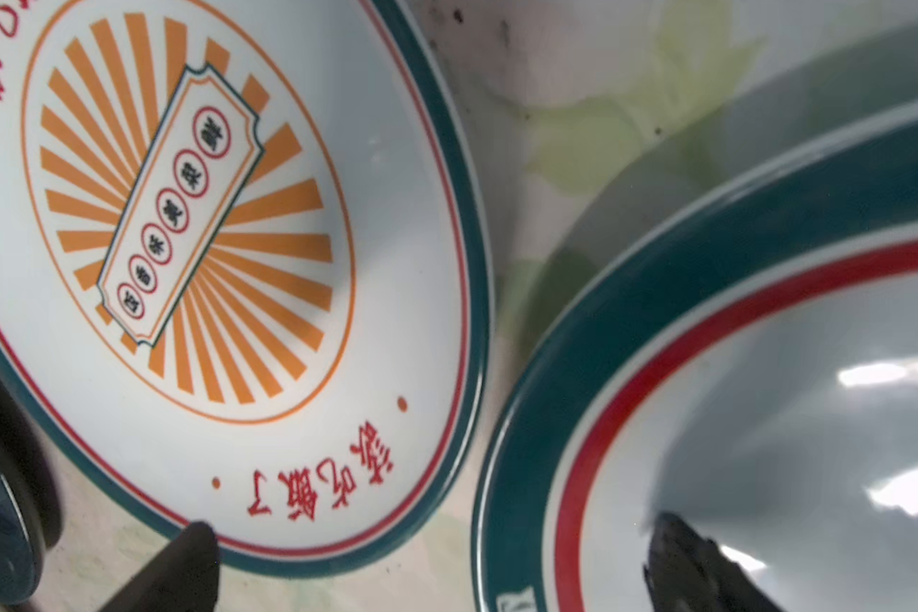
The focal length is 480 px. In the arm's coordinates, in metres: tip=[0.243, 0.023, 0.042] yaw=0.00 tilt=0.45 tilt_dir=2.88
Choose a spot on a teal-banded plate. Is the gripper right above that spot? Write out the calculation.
Teal-banded plate: at (820, 374)
Going straight down, the gripper lands at: (458, 464)
Error right in the image ~ 0.062 m
Error up in the image ~ 0.036 m
Image right, in the arm's axes = (cos(yaw), sin(yaw)) = (cos(0.00), sin(0.00)) = (1.000, 0.000)
Image up, in the arm's axes = (-sin(yaw), cos(yaw)) = (0.000, 1.000)
Move = error right * image right + error up * image up = 0.062 * (1.000, 0.000) + 0.036 * (0.000, 1.000) = (0.062, 0.036) m
Target = tip + move = (0.243, 0.023) + (0.062, 0.036) = (0.305, 0.059) m
Distance to move = sqrt(0.062**2 + 0.036**2) = 0.072 m
Lined up (within 0.02 m)? 0.072 >= 0.02, so no
